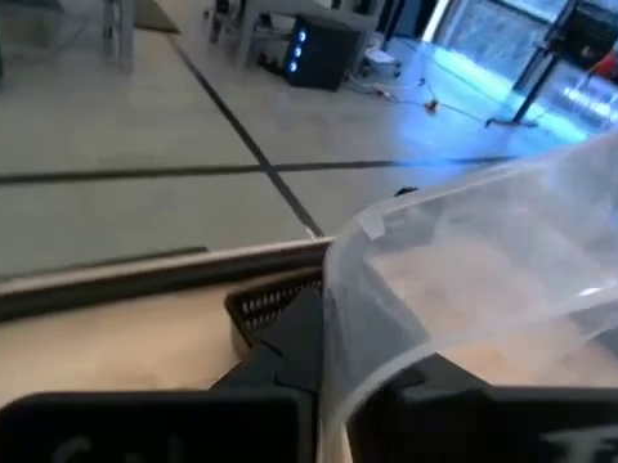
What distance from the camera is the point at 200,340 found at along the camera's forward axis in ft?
1.21

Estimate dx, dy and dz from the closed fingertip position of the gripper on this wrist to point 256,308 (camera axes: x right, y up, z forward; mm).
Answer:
(-50, -48, 259)

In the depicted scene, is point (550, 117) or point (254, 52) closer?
point (254, 52)

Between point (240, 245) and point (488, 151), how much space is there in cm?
273.4

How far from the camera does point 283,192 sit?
2181 millimetres

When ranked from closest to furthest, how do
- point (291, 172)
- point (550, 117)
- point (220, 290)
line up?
point (220, 290) → point (291, 172) → point (550, 117)

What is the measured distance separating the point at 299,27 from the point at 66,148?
210.3cm

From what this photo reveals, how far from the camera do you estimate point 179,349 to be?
0.35 metres

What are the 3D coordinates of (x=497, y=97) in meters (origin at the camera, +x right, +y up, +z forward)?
(2.128, 1.523, 4.845)

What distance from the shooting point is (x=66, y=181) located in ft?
5.63

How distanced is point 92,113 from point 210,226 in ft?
3.42

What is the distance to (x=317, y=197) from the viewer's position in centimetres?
224.6

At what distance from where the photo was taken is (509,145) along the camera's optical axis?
395.7 cm

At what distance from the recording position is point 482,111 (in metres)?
4.36

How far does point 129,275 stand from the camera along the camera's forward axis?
14.90 inches

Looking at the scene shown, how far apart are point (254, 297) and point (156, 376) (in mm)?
102

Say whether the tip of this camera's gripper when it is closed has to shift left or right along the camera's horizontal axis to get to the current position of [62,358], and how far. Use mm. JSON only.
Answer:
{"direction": "left", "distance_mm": 198}

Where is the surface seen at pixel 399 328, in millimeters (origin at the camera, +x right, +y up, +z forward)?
(17, -19, 81)

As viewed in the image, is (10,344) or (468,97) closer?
(10,344)

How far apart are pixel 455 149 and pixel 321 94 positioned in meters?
1.18

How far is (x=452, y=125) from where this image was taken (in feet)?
12.82

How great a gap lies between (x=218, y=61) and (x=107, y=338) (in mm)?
3416

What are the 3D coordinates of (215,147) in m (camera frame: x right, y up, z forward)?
(-0.527, 0.473, 2.321)

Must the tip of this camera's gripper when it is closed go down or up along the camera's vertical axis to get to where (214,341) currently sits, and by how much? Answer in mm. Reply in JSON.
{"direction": "down", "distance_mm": 79}

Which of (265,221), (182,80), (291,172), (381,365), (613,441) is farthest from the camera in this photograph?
(182,80)

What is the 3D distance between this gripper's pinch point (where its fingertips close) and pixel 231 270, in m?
0.32

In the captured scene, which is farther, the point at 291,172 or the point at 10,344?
the point at 291,172
